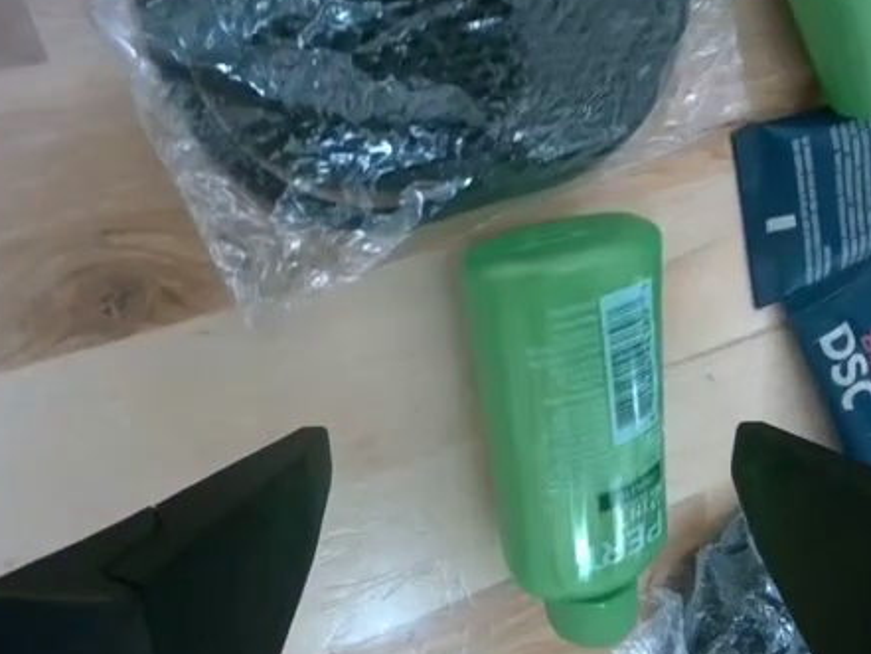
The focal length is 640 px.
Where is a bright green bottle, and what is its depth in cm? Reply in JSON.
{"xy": [567, 415], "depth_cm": 11.8}
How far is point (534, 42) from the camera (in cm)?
11.0
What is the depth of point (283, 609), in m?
0.09
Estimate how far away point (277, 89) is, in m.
0.10
